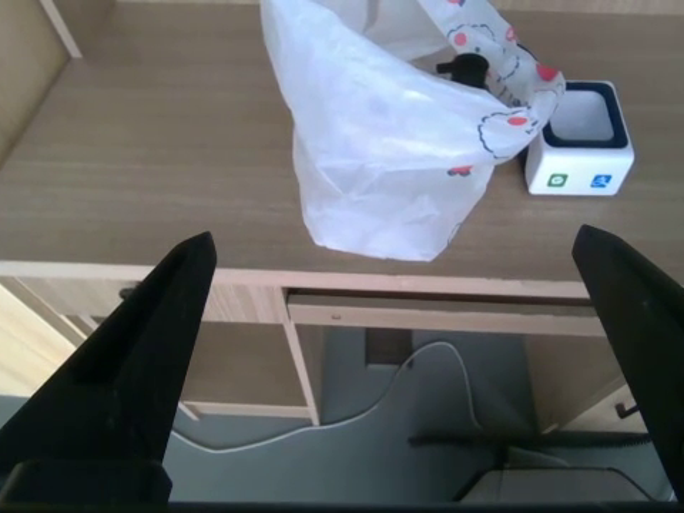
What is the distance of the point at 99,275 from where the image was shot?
1.517ft

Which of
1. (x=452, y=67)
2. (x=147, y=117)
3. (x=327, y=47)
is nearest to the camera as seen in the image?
(x=327, y=47)

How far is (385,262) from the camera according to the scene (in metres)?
0.44

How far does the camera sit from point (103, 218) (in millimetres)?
481

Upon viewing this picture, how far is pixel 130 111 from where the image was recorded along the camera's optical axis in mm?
577

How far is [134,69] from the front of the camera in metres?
0.63

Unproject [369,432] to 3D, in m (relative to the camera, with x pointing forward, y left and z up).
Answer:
(1.026, -0.059, -0.387)

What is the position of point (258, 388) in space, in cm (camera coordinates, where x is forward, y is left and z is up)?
(98.4, 17.6, -27.7)

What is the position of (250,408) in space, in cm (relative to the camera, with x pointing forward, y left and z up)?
(100.0, 19.7, -32.4)

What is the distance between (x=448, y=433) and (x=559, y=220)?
0.69 m

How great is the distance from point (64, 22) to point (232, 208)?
1.173ft

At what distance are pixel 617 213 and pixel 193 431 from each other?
0.93 metres

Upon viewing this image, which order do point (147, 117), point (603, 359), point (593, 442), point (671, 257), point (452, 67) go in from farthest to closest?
point (593, 442), point (603, 359), point (147, 117), point (671, 257), point (452, 67)

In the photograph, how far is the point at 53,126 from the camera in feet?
1.84

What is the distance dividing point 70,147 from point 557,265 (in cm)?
53.8

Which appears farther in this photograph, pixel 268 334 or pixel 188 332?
pixel 268 334

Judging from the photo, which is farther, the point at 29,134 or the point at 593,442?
the point at 593,442

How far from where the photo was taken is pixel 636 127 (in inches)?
22.09

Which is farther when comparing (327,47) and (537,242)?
(537,242)

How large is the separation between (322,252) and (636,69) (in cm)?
50.8

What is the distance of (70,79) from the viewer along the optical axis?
61.3 cm

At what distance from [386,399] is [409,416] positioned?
0.06 m

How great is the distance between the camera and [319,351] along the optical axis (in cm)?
98.2
